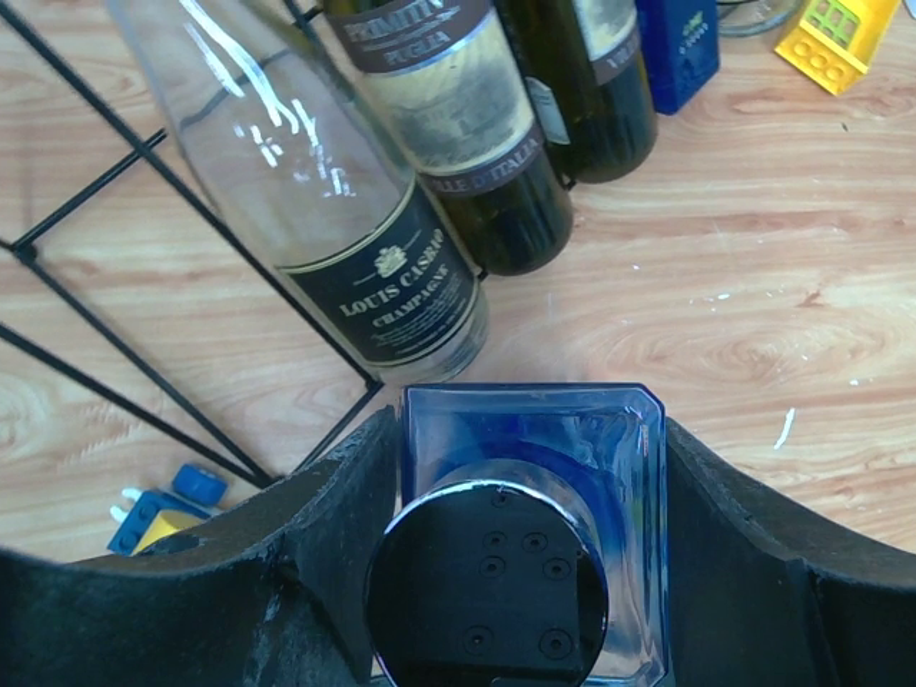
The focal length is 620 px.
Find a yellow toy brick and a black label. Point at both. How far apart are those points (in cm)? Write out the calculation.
Yellow toy brick: pixel (832, 39), depth ~ 49.6 cm
Black label: pixel (394, 289), depth ~ 28.6 cm
Gap in the image plane ~ 37.9 cm
Depth gap = 49.6 - 28.6 = 21.0 cm
Distance = sqrt(gap in the image plane**2 + depth gap**2) = sqrt(37.9**2 + 21.0**2) = 43.3 cm
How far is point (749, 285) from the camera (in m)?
0.46
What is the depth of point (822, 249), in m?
0.48
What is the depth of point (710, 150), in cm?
46.2
